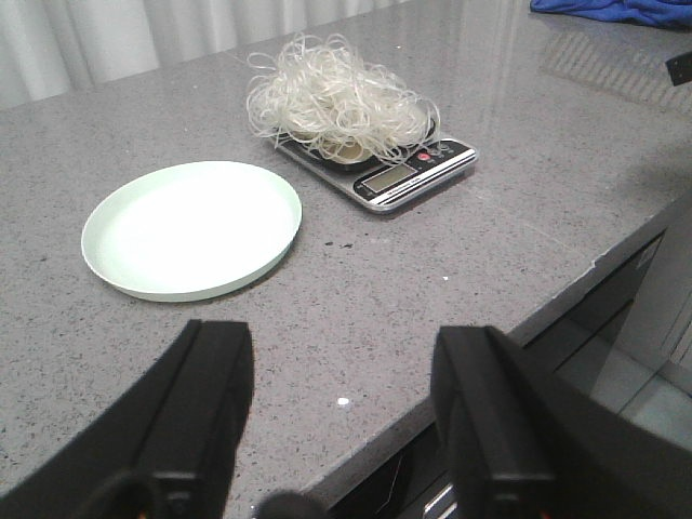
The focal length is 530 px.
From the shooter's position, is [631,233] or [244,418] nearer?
[244,418]

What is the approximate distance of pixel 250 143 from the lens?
607mm

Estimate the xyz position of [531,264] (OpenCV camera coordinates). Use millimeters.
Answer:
(151, 24, 437)

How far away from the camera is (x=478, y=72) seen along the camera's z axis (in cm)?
75.2

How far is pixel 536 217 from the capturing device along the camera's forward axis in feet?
1.59

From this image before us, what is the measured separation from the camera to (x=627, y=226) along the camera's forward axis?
47.4 centimetres

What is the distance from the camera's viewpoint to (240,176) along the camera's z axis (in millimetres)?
523

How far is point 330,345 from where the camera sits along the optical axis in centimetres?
37.5

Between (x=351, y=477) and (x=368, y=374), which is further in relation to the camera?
(x=368, y=374)

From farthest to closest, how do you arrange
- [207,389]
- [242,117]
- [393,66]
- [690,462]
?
[393,66] → [242,117] → [207,389] → [690,462]

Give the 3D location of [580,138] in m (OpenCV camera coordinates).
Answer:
(0.262, -0.108, 0.599)

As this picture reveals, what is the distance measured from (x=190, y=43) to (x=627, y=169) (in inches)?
25.03

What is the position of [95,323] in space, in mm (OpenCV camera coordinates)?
(-186, 65, 396)

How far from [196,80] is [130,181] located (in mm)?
260

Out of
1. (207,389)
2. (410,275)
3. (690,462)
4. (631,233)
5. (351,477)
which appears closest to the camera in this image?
(690,462)

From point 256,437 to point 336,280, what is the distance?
5.60 inches

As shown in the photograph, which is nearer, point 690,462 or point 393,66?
point 690,462

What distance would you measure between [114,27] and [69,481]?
78.8cm

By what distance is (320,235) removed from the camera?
0.47m

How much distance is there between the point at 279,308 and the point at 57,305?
0.17m

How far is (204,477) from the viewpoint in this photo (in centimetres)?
7.5

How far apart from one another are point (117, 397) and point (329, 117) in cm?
28.6

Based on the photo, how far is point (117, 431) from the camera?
0.08 m
